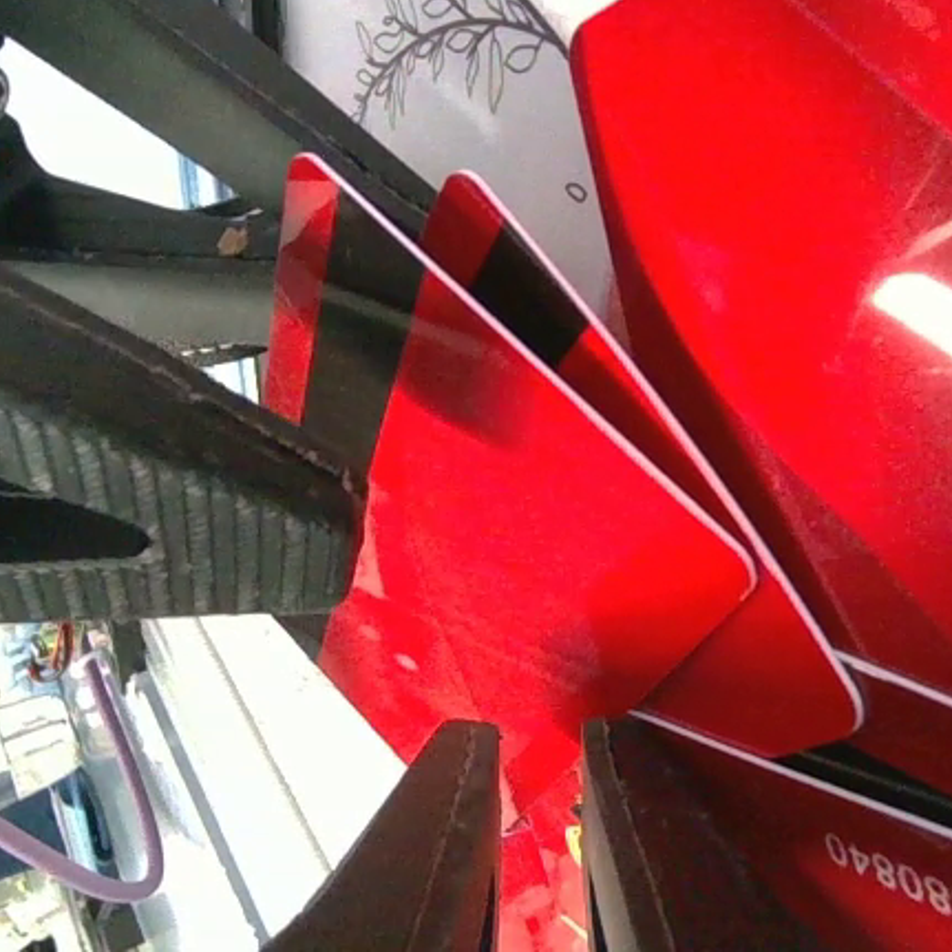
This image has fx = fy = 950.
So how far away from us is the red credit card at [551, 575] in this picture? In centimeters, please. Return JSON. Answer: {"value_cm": 9}
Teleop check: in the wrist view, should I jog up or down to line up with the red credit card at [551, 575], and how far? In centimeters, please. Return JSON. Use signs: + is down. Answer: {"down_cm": -2}
